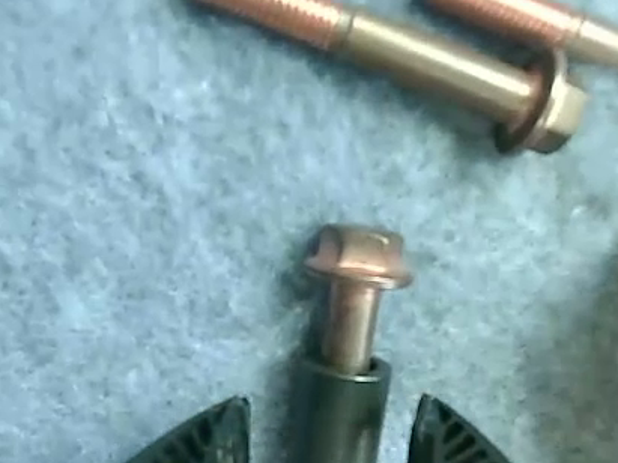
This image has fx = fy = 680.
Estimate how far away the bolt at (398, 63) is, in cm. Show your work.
Real size ≈ 6.0 cm
Edge pixels: (253, 22), (580, 116)
Size in the image = √((580 - 253)² + (116 - 22)²) = 340 px
Distance = focal length × real size / size in the image = 680 × 6.0 / 340 = 12.0 cm
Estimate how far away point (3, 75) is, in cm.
11.6
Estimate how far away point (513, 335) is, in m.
0.145
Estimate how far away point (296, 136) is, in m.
0.127
